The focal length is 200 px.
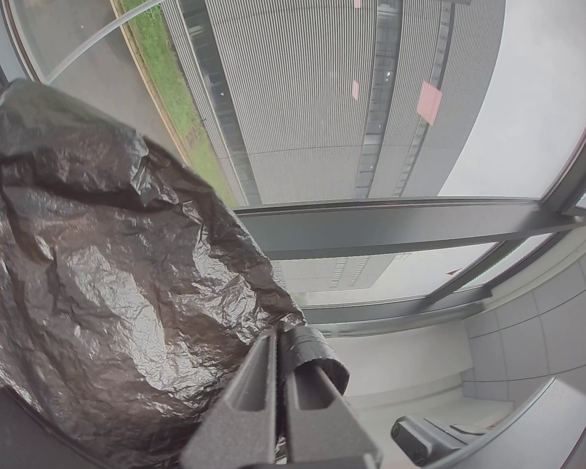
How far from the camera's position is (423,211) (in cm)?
69.1

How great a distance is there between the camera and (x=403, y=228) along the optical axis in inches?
25.74

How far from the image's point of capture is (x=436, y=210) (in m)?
0.697

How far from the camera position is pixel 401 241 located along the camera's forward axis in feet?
2.066

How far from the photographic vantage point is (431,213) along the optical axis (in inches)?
27.10

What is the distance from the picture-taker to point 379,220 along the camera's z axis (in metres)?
0.665

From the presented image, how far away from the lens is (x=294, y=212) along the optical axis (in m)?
0.663

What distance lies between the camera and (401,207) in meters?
0.696

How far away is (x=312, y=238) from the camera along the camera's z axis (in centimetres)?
62.1
